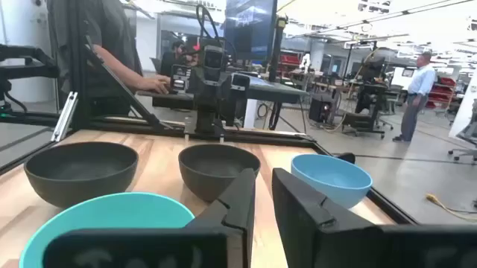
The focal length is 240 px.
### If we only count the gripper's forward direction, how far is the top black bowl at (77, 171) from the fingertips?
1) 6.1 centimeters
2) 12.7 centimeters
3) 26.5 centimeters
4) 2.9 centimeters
3

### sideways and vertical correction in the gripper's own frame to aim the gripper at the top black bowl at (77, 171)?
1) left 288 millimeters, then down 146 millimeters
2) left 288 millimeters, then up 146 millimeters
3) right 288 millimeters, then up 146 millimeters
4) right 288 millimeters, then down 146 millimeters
1

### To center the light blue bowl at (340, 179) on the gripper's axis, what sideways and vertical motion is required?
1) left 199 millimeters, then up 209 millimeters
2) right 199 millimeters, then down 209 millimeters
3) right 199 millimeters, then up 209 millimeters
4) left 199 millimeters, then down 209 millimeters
2

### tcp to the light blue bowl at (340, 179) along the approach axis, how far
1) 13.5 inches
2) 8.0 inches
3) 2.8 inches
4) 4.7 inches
1

